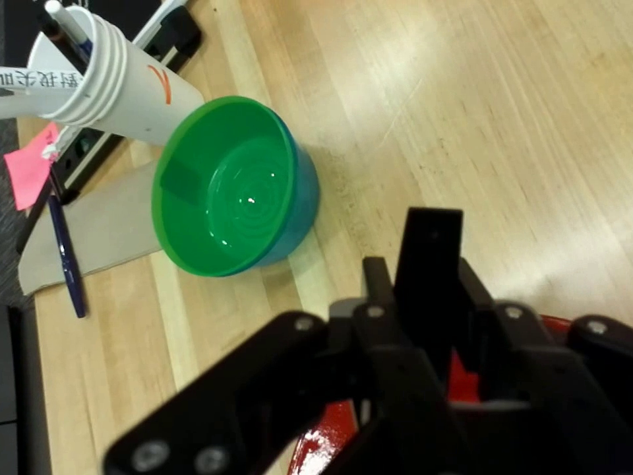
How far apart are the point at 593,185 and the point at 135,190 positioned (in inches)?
14.25

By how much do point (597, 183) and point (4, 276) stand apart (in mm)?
2524

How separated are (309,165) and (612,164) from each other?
174mm

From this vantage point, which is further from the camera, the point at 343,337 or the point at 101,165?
the point at 101,165

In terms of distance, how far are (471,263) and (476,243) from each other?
0.040 ft

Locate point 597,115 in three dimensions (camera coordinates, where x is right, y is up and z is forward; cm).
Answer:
(14.9, 6.5, 25.2)

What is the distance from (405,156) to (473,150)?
0.044 m

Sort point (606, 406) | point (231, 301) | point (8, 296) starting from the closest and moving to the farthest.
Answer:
point (606, 406) < point (231, 301) < point (8, 296)

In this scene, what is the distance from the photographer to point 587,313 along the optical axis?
244mm

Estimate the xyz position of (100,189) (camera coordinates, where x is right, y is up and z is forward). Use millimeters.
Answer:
(-205, 46, 467)

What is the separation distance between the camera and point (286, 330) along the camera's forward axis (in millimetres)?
115

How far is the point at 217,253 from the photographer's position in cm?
35.0

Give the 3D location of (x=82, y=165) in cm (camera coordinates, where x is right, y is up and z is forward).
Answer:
(-22.1, 6.8, 46.4)

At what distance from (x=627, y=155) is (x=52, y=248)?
482 mm

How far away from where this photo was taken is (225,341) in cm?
37.0

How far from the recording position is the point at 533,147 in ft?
0.880

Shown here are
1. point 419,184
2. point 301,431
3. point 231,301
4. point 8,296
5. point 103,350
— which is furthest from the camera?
point 8,296

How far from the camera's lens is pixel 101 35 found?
319 millimetres

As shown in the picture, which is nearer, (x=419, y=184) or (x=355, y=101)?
(x=419, y=184)

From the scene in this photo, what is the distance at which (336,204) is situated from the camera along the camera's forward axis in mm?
333

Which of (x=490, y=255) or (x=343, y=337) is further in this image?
(x=490, y=255)

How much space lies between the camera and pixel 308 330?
115 mm

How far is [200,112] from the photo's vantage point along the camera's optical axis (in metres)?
0.331
